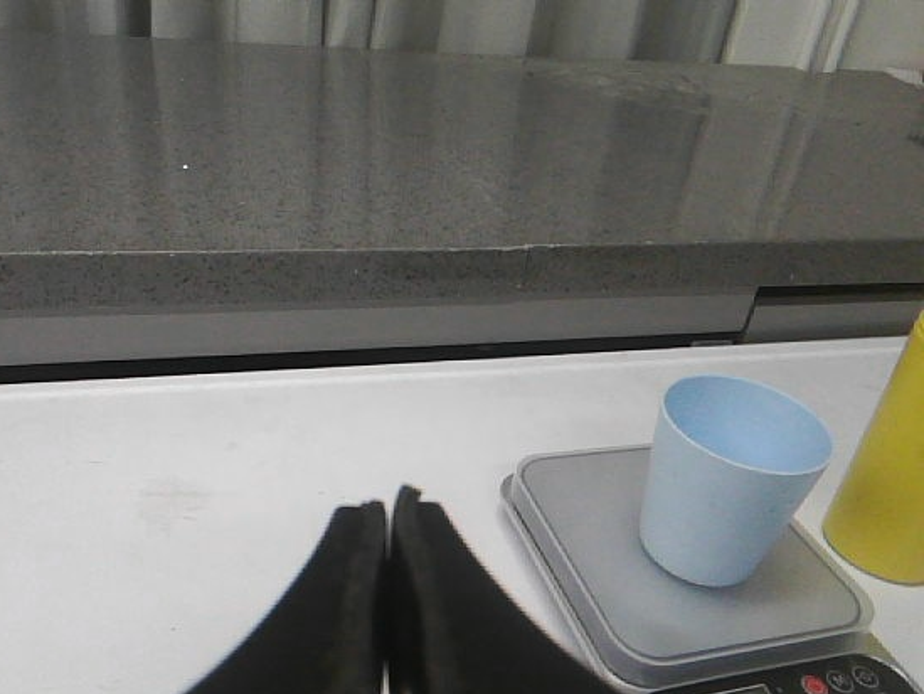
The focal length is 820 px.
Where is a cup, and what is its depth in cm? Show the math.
Position in the image: (743, 480)
Edge pixels: (673, 574), (767, 385)
Apparent span = sqrt((767 - 673)^2 + (574 - 385)^2) = 211 px
True span ≈ 10.1 cm
Depth = focal length * true span / apparent span = 820 * 10.1 / 211 = 39.3 cm
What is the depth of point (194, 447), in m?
0.52
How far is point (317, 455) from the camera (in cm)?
52.2
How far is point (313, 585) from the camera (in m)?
0.10
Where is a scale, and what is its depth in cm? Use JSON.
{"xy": [768, 666], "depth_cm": 38.5}
